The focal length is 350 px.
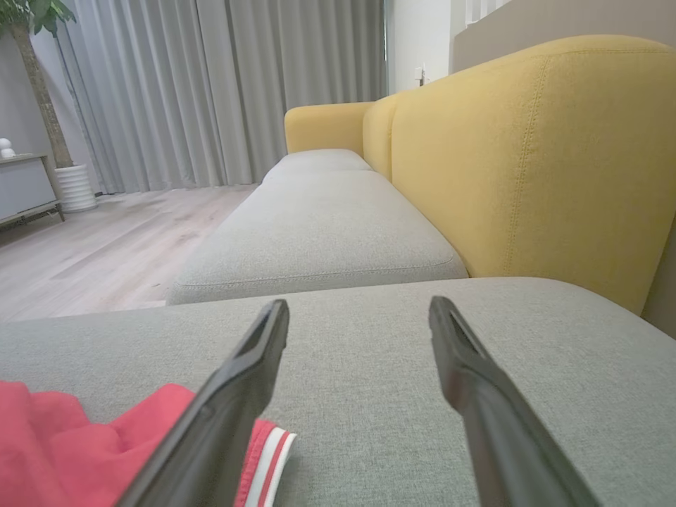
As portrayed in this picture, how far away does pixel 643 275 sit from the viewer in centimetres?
56.8

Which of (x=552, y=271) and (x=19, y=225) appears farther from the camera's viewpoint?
(x=19, y=225)

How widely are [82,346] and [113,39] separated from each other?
4.05m

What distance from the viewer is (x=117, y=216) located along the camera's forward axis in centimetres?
278.1

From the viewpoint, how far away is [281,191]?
1.16 metres

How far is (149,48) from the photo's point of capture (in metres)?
3.38

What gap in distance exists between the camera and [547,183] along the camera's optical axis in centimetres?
51.9

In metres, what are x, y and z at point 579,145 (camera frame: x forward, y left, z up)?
(0.495, -0.351, 0.157)

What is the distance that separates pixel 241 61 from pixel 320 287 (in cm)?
350.3

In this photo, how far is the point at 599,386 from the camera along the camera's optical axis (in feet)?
0.82

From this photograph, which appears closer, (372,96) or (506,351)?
(506,351)

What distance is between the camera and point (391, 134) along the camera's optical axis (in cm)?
159.4

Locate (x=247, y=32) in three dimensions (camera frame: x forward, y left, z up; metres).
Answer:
(3.360, 0.826, 2.021)

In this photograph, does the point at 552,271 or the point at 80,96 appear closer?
the point at 552,271

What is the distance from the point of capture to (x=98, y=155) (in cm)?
367.8

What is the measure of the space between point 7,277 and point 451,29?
2401mm

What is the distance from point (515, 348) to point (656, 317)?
1.649 feet

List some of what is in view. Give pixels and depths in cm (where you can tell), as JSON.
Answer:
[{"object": "yellow sofa backrest", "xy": [536, 155], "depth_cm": 51.3}, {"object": "garment", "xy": [43, 436]}]
